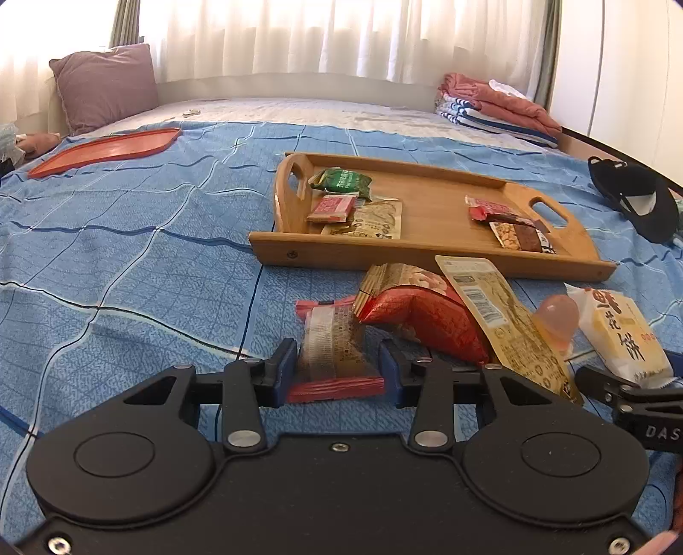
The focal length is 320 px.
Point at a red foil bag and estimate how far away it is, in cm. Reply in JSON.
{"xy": [423, 316], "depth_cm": 15.9}
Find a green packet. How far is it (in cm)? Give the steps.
Position in the image: (344, 182)
Edges: (312, 176), (369, 186)
Size in the image = sqrt((369 - 312)**2 + (186 - 176)**2) = 58 px
Real size ~ 6.4 cm
Depth = focal length * real size / size in the image = 320 * 6.4 / 58 = 35.3 cm
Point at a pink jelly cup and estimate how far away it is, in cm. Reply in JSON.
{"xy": [557, 318], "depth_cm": 17.3}
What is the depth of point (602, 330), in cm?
16.6
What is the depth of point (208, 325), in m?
0.171
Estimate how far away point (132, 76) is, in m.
1.032
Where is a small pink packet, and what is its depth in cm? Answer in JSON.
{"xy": [332, 208], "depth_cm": 28.2}
